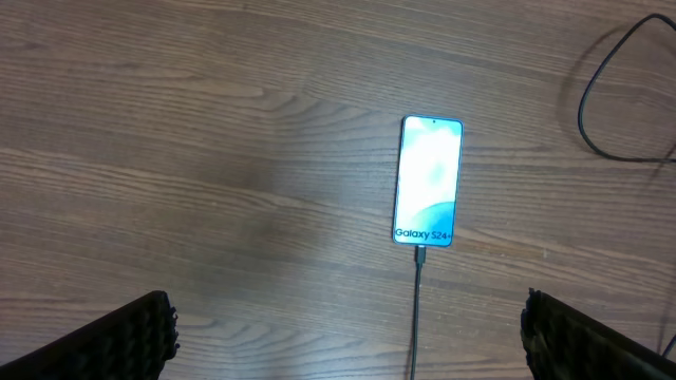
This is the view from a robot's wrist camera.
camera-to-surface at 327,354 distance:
42.4 centimeters
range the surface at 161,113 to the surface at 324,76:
19.8 centimeters
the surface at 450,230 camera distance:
42.4 centimeters
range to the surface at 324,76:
41.6 centimeters
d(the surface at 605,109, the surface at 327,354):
47.9 centimeters
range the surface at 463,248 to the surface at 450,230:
3.3 centimeters
